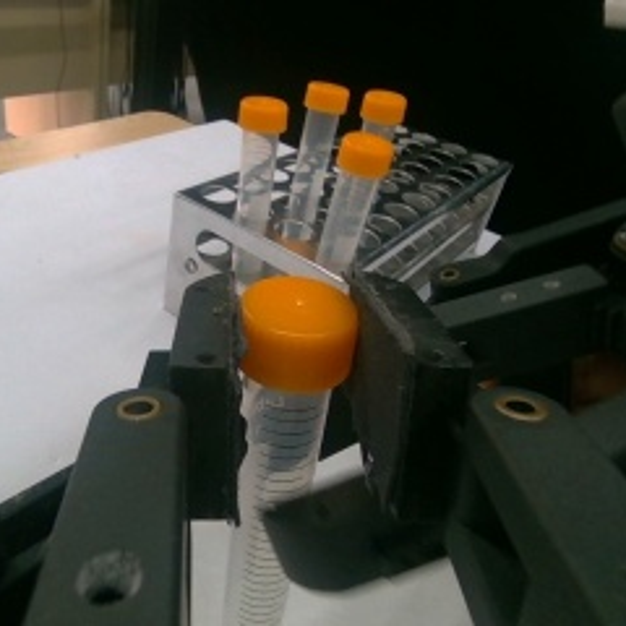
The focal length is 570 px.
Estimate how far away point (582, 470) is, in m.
0.059
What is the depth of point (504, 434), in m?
0.065
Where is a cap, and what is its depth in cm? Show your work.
Location: (366, 152)
Edge pixels: (340, 146), (390, 163)
Size in pixels = √((390 - 340)² + (163 - 146)²) = 53 px
Physical size ≈ 2.0 cm
Distance from the camera = focal length × physical size / size in pixels = 570 × 2.0 / 53 = 21.5 cm
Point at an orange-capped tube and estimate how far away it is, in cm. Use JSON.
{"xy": [298, 311], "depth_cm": 9.4}
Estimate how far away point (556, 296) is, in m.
0.132
